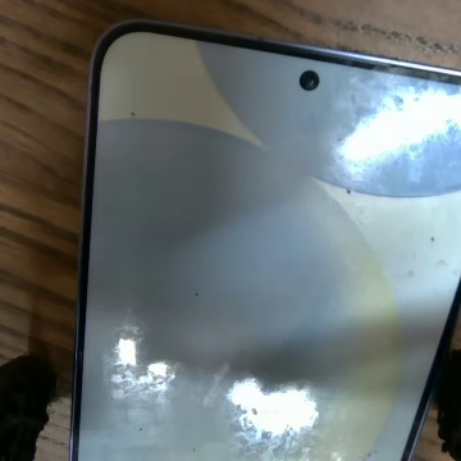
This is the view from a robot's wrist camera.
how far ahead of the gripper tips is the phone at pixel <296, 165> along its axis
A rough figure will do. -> about 0.01 m
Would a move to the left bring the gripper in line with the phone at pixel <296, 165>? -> nope
